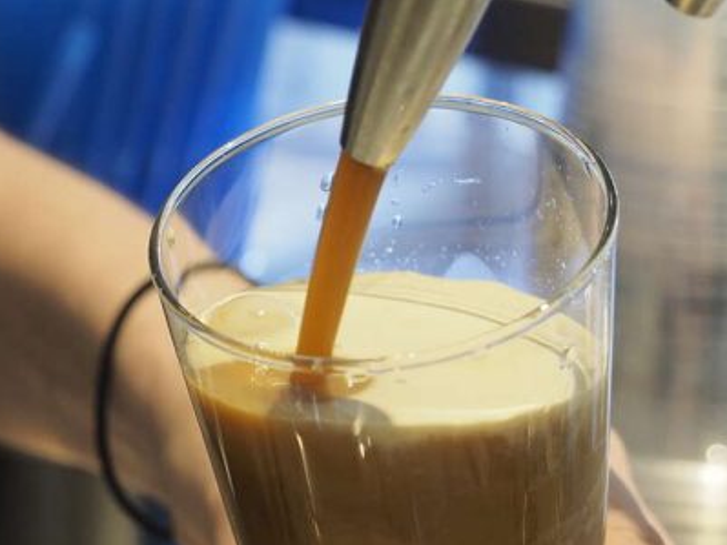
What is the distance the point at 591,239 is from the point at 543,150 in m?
0.03

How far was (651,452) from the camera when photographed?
75 centimetres

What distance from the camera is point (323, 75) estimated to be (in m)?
1.09

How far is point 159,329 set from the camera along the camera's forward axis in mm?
696

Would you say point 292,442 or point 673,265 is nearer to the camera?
point 292,442

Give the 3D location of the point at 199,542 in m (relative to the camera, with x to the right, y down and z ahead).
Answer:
(-0.05, 0.08, 0.67)

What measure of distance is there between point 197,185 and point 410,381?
0.08 m

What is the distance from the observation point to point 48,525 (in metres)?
0.94

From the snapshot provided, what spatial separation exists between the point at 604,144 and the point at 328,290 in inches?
14.3

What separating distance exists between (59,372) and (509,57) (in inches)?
14.9

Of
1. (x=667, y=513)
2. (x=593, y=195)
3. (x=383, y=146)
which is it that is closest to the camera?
(x=383, y=146)

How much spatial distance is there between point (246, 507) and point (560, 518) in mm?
68

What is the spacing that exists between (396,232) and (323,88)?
556mm

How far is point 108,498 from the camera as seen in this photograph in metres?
0.93

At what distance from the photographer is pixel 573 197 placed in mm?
482

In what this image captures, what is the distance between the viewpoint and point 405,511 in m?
0.45

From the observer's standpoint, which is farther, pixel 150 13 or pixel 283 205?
pixel 150 13

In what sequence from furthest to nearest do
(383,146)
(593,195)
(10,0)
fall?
(10,0), (593,195), (383,146)

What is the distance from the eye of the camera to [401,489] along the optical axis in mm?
444

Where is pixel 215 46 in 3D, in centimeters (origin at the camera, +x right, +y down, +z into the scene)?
(-6, -9, 89)

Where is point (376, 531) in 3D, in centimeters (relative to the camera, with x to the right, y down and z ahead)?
(0, 5, 45)

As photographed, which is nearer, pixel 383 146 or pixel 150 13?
pixel 383 146

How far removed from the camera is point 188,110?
2.94 ft
